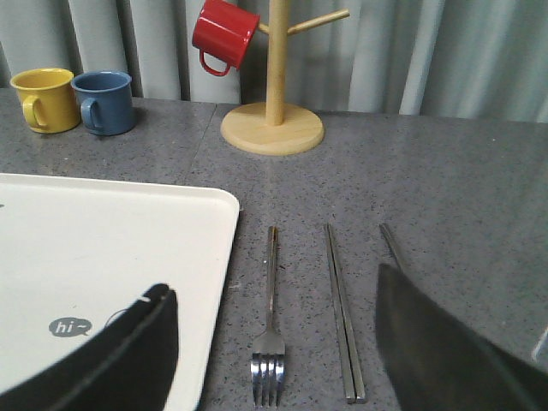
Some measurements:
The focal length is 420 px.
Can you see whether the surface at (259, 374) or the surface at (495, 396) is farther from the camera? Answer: The surface at (259, 374).
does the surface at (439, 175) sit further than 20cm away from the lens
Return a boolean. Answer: True
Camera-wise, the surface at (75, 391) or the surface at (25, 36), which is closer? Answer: The surface at (75, 391).
